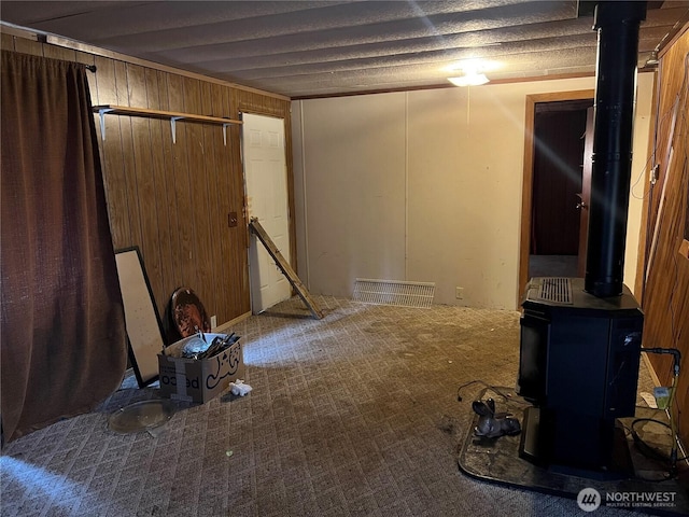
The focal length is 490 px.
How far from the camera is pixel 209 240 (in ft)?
13.1

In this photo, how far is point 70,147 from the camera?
2.71m

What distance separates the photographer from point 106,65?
119 inches

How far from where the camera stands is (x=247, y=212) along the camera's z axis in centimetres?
449

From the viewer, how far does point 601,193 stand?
6.80 ft

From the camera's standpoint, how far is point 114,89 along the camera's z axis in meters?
3.10

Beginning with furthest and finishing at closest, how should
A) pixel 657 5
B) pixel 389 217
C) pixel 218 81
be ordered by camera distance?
pixel 389 217, pixel 218 81, pixel 657 5

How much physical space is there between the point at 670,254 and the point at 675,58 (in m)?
1.21

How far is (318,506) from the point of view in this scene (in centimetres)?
200

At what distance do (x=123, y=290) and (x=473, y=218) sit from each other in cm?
308

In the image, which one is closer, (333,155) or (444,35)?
(444,35)

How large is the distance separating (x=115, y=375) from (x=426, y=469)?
1927 millimetres

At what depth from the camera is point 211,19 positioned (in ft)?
8.05

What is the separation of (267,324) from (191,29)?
8.34ft

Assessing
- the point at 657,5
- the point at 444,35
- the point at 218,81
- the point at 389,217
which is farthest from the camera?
the point at 389,217

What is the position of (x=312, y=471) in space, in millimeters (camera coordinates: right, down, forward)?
(-146, 975, 2236)

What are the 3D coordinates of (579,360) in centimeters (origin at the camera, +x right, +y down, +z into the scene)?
(97, 42, 201)

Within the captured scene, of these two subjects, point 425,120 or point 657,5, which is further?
point 425,120

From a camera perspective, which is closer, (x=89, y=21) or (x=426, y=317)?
(x=89, y=21)

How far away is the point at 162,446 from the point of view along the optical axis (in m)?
2.45

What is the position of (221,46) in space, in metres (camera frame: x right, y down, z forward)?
(-0.76, -1.30, 3.00)

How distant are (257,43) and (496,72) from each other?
2079 millimetres

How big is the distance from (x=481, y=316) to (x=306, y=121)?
265cm
